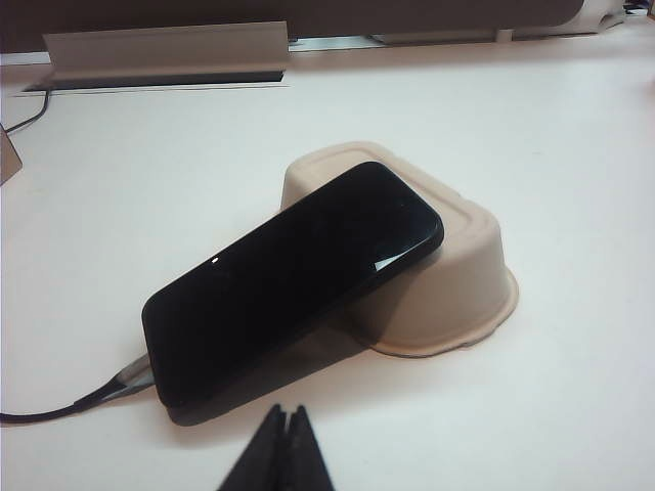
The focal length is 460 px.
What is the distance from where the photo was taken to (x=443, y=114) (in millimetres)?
510

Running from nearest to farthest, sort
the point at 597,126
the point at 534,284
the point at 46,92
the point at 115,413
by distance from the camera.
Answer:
the point at 115,413
the point at 534,284
the point at 597,126
the point at 46,92

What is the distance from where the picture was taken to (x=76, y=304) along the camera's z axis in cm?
30.1

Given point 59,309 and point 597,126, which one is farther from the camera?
point 597,126

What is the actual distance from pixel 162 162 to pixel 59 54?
1.342 feet

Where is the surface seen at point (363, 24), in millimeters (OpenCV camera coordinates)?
(45, -327, 694)

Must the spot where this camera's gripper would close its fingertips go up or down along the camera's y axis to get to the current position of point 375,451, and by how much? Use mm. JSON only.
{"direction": "down", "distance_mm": 57}

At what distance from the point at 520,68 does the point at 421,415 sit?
1.758 ft

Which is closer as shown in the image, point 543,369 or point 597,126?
point 543,369

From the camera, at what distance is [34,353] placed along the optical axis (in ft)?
0.887

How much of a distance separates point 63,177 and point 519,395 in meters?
0.429

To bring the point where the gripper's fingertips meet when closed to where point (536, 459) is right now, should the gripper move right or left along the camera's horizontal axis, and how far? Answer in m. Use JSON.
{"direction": "right", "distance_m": 0.098}

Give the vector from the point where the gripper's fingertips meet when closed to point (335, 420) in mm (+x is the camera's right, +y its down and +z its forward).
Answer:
(10, 48, 129)

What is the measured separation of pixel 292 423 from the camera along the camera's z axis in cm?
22.4

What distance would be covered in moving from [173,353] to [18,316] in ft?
0.436

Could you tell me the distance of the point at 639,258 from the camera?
0.305 metres

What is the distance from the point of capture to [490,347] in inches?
10.02

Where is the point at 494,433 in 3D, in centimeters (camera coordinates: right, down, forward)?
(7.4, 8.7, 21.5)

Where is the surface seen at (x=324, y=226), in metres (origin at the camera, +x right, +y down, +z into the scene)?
(-0.005, -0.010, 0.252)

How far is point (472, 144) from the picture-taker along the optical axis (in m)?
0.447

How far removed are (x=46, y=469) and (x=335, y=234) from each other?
174 millimetres

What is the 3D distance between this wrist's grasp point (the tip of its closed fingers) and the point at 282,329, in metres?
0.128

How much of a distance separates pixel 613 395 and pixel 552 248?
116 millimetres

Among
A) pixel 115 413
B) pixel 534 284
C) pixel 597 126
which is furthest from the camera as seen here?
pixel 597 126

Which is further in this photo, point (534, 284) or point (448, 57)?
point (448, 57)

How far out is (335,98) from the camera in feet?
1.857

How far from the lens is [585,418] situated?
218 mm
